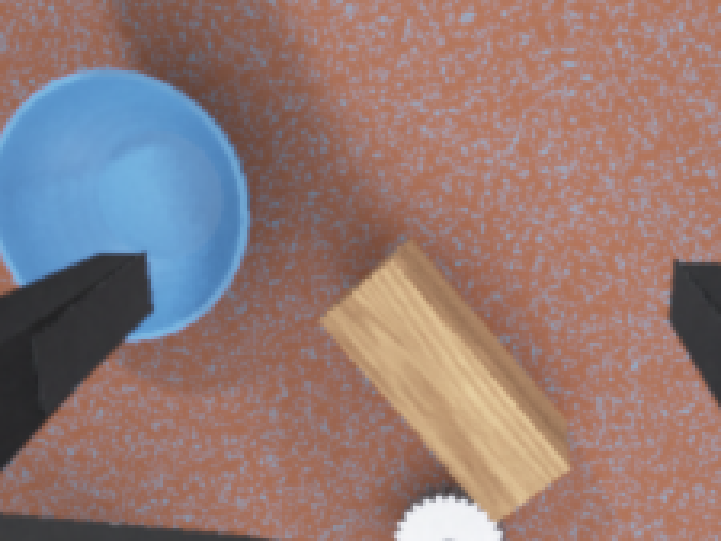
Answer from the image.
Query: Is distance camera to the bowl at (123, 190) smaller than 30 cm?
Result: No.
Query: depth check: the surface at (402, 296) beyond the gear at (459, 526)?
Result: No.
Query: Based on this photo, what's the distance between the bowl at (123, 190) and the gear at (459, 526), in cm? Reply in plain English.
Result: Straight line: 23.8 cm.
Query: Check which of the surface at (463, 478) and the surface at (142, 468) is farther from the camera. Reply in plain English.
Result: The surface at (142, 468).
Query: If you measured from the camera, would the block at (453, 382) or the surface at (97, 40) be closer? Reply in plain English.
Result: the block at (453, 382)
